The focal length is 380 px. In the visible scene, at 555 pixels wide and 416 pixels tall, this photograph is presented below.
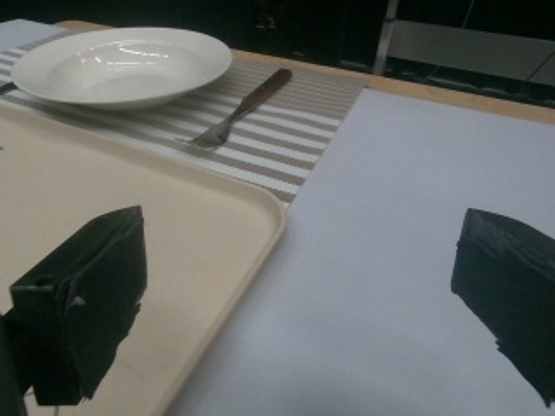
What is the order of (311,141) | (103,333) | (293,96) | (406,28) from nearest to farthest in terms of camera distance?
(103,333), (311,141), (293,96), (406,28)

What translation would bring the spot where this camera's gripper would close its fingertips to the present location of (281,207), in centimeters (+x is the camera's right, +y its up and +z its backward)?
(-0.1, 0.7, -13.0)

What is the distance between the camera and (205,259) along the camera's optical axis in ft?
0.725

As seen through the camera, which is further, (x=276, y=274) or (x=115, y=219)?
(x=276, y=274)

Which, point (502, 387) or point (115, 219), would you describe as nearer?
point (115, 219)

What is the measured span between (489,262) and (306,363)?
0.389ft

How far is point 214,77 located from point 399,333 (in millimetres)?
274

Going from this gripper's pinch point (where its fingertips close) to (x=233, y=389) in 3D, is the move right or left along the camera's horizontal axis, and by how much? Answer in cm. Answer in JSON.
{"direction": "left", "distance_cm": 2.4}

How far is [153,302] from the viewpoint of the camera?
0.644 ft

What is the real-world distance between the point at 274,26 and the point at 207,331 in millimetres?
1993

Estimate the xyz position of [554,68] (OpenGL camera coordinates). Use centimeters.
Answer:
(100.0, 50.6, -139.9)

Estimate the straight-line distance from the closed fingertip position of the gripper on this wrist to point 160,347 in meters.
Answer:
0.106

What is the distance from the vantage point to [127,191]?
264 mm

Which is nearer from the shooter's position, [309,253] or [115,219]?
[115,219]

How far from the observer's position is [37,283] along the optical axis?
0.059 metres

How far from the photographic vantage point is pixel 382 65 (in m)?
1.641

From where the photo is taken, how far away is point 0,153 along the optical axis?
11.54 inches

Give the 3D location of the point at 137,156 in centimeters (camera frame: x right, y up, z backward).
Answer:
(-10.8, 4.0, -28.6)

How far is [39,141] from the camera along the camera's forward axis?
0.309 m

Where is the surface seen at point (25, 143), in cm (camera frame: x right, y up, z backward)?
(-21.2, 5.5, -30.6)

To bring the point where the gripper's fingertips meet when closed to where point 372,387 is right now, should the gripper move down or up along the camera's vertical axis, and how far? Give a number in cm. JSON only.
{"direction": "down", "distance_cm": 7.5}

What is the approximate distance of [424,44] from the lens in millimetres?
1567

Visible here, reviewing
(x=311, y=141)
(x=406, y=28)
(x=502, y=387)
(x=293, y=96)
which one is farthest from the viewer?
(x=406, y=28)

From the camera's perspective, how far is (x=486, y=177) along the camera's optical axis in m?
0.303

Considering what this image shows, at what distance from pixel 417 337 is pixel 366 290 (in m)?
0.035

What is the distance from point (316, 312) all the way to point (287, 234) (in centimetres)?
5.9

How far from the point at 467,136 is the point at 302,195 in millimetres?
184
